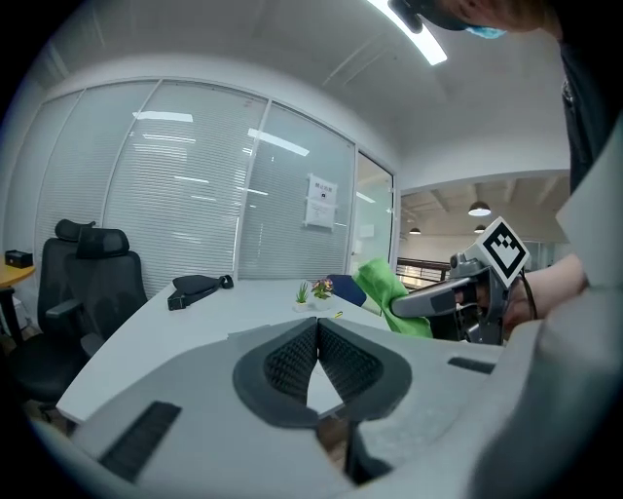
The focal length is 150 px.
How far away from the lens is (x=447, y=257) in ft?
8.726

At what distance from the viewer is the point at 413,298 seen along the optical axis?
0.147 metres

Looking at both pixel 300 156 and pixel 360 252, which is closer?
pixel 300 156

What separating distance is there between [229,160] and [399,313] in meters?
1.270

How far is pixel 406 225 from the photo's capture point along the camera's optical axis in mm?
3519

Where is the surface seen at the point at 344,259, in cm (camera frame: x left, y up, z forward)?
(-33.5, -13.4, 154.9)

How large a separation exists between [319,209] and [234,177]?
769 millimetres

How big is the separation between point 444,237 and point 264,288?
388.7 cm

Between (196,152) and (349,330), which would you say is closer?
(349,330)

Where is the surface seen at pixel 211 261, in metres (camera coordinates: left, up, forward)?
(0.705, -0.101, 0.904)

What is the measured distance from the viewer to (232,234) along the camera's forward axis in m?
0.969

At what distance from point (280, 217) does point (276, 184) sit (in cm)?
27.5

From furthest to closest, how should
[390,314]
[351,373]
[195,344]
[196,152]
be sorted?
[196,152] > [195,344] > [390,314] > [351,373]

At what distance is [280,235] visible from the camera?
1171 millimetres

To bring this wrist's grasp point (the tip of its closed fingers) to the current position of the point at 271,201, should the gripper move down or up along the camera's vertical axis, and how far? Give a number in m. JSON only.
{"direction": "up", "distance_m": 0.419}

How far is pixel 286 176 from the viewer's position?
115.9 cm

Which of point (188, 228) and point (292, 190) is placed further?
point (292, 190)

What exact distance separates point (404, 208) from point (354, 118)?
2.788 m

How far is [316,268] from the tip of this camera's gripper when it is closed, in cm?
126.7

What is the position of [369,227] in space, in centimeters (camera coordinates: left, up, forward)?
(-74.9, 26.2, 186.1)

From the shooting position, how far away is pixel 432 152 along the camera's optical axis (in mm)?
1657

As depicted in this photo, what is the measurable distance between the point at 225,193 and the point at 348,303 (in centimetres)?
108.7

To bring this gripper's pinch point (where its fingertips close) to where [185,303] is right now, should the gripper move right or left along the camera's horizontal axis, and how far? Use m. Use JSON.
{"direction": "left", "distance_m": 0.533}

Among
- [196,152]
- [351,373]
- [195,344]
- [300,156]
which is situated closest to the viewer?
[351,373]

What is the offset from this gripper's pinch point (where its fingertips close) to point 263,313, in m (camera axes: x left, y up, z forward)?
(0.217, -0.226, 0.461)

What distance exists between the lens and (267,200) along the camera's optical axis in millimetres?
1094

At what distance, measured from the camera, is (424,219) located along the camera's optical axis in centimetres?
318.3
